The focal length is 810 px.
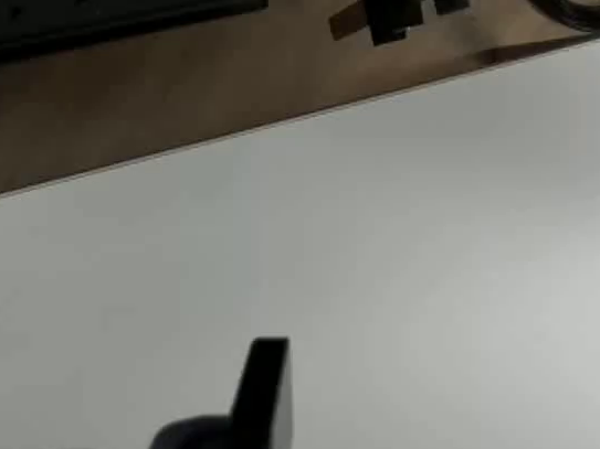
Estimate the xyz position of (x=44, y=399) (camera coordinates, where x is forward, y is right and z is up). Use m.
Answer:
(0.454, -0.140, -0.097)

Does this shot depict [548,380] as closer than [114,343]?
No

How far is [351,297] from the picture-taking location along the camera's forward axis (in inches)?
19.00

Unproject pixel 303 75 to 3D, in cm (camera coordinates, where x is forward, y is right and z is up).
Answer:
(131.1, 0.7, 23.6)

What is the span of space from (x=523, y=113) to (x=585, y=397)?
19.6 centimetres

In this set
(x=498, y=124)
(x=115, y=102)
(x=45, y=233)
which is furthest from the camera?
(x=115, y=102)

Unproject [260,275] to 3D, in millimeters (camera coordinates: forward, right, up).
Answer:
(469, -22, -30)

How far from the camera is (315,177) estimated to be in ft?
1.534

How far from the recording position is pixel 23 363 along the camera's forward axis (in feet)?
1.472

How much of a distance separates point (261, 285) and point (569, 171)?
0.674 feet

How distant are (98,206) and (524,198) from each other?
0.826 feet

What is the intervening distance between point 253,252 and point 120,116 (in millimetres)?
854

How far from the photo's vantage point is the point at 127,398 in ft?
1.519

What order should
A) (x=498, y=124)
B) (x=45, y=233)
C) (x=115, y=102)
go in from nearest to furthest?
(x=45, y=233) → (x=498, y=124) → (x=115, y=102)

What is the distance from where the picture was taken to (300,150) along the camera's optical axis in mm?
464

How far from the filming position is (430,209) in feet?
1.591

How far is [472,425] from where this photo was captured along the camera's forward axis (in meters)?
0.512

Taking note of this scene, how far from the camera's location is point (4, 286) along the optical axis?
44.1 centimetres

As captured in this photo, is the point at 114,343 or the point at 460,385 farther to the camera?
the point at 460,385

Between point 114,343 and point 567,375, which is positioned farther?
point 567,375

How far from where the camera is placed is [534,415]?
0.520 m

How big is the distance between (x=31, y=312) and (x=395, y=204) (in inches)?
8.33

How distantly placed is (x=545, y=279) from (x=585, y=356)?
0.063m
